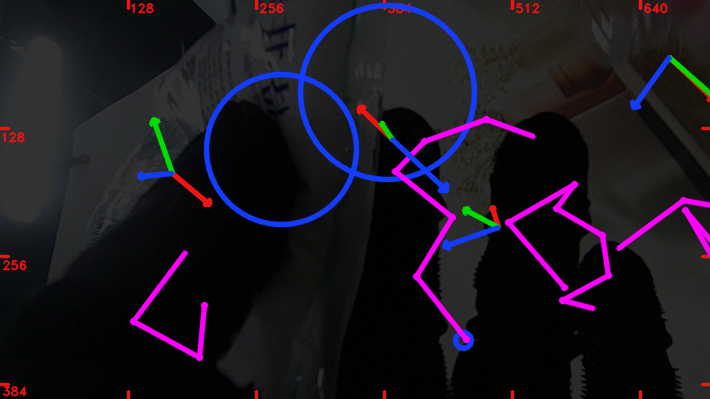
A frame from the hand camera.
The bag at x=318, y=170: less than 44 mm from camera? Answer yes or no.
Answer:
no
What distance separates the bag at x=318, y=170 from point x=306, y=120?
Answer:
9 mm
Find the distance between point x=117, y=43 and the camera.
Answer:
3280 mm
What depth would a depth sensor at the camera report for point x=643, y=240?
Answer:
536 mm
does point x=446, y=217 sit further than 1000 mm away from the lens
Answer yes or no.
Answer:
no
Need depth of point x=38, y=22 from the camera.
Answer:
2981 mm
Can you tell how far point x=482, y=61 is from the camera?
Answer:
770 mm
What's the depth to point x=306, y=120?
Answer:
86 mm
